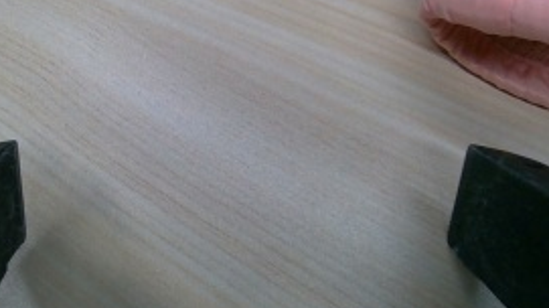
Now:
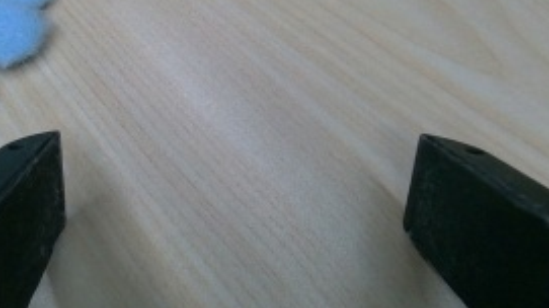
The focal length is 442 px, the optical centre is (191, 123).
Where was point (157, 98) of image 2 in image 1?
out of view
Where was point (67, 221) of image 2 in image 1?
on the gripper
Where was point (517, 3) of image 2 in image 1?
out of view
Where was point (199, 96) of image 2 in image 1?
out of view
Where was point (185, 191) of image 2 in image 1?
out of view
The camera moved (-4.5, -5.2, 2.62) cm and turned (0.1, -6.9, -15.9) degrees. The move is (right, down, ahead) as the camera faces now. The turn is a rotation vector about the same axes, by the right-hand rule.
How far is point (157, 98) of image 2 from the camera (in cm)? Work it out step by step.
In image 1: out of view, so can't triangulate
Depth ≈ 11.9 cm
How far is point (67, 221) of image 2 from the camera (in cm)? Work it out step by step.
In image 1: it moves with the camera, so can't triangulate
Depth ≈ 10.3 cm
